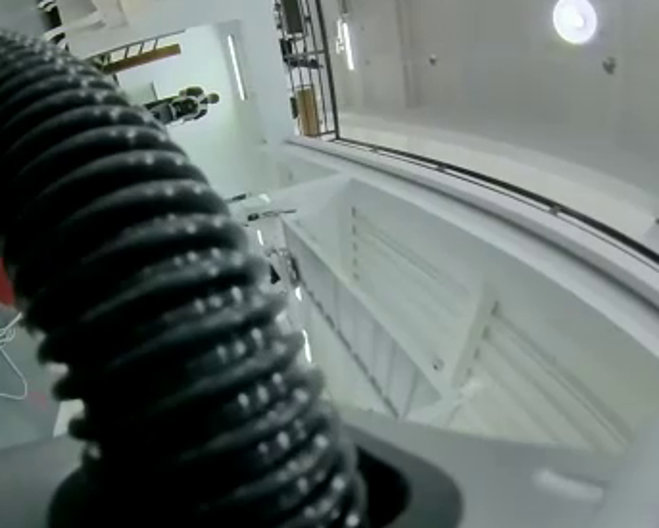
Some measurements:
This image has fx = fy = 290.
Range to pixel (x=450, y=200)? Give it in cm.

Pixel (x=450, y=200) lies at roughly 222.6 centimetres from the camera.

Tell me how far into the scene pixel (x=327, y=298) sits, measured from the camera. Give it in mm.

The camera is separated from pixel (x=327, y=298) by 2132 millimetres.

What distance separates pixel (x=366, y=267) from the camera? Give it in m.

The depth of pixel (x=366, y=267) is 3.887 metres.

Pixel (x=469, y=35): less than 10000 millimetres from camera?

Yep.

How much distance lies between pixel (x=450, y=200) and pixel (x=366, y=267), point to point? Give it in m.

The estimated distance from pixel (x=366, y=267) to pixel (x=450, y=200) is 1.800 metres.

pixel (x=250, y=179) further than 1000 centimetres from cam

Nope.

